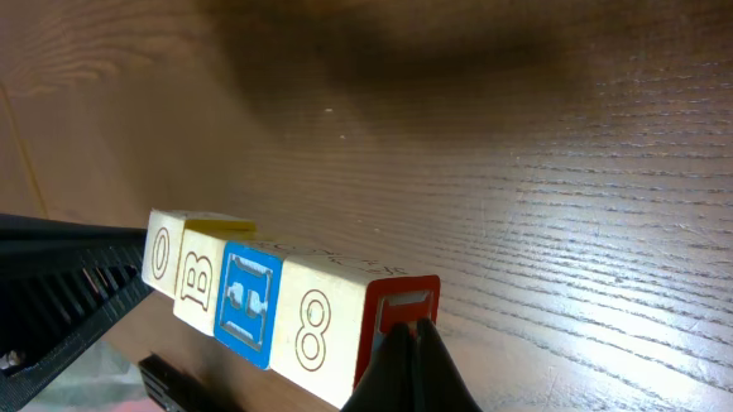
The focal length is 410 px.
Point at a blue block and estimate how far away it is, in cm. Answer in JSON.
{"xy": [250, 267], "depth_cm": 11.3}
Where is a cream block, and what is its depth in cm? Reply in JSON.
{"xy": [169, 223], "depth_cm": 14.6}
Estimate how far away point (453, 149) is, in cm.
19.6
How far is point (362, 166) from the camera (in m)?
0.235
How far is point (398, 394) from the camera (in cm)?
6.3
